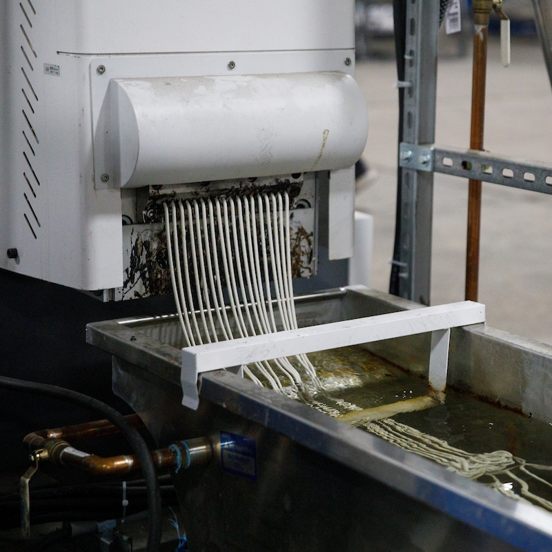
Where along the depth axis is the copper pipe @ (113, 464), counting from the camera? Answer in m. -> The distance between the lens and the copper pipe @ (113, 464) is 1.640 metres.
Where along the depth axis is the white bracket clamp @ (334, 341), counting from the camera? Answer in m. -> The distance between the lens and the white bracket clamp @ (334, 341) is 1.717 metres.
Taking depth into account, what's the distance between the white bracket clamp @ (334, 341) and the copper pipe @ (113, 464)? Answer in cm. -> The estimated distance from the copper pipe @ (113, 464) to the white bracket clamp @ (334, 341) is 28.8 centimetres.
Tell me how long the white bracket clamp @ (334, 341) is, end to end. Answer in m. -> The length of the white bracket clamp @ (334, 341) is about 0.354 metres.
